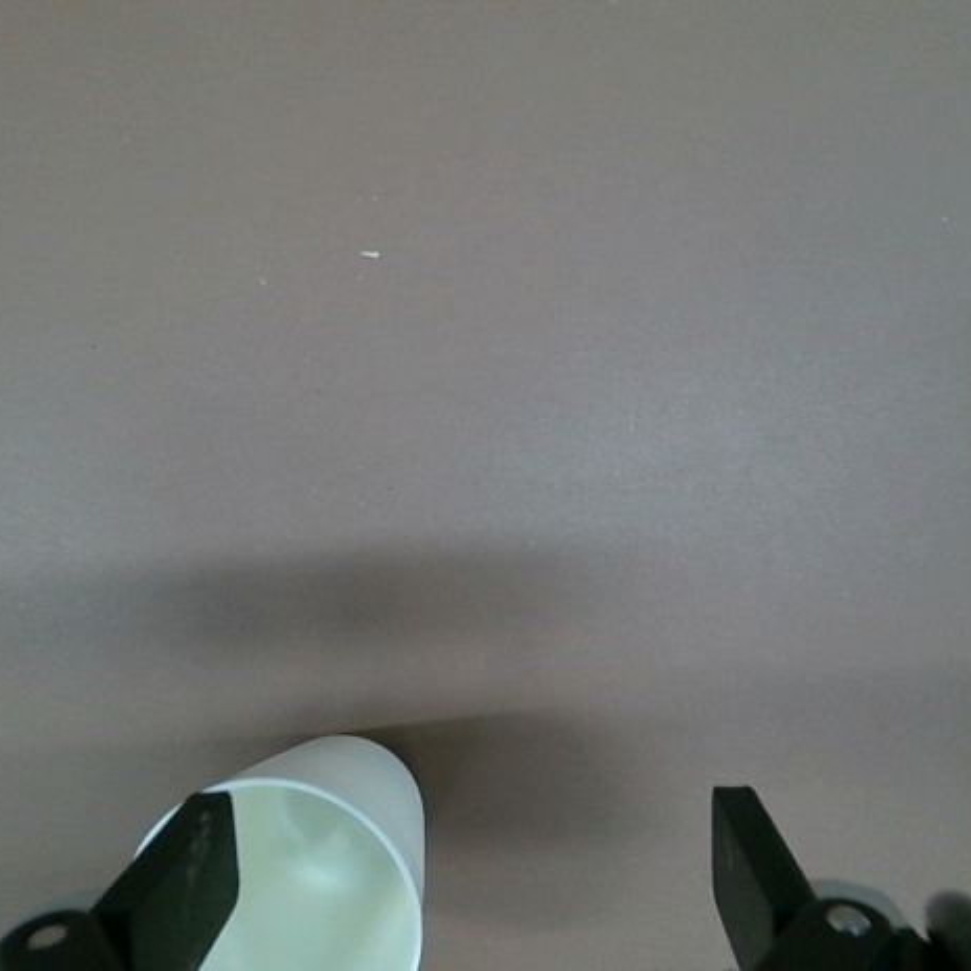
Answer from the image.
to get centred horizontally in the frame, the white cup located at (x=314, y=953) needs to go right.
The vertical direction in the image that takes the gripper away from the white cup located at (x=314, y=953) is up.
